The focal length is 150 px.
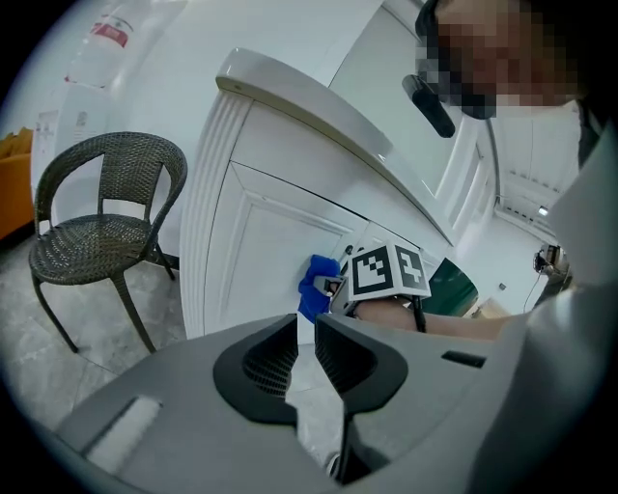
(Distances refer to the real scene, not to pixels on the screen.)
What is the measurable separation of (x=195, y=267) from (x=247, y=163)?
0.204 m

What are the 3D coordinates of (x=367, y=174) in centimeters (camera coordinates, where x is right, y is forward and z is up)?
(11.2, 25.1, 13.2)

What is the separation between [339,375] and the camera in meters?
0.076

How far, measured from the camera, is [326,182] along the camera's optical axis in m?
0.236

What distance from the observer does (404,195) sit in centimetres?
30.4

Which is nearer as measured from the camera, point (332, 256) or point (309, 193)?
point (309, 193)

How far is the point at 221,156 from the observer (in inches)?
6.58

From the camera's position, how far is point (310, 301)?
0.952ft

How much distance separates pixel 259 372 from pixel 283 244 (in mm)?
220

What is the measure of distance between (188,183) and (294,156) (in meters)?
0.162

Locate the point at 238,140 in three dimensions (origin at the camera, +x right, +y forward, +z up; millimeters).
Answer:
(-95, 165, 142)

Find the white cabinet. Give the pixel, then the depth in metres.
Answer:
[260, 241], 0.250 metres

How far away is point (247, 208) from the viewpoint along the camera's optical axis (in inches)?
8.48

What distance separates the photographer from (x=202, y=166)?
0.536 ft

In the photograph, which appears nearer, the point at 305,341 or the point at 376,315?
the point at 376,315

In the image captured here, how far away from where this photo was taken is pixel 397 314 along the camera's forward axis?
0.136 meters

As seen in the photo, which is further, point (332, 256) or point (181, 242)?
point (332, 256)

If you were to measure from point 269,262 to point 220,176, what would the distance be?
17.4cm
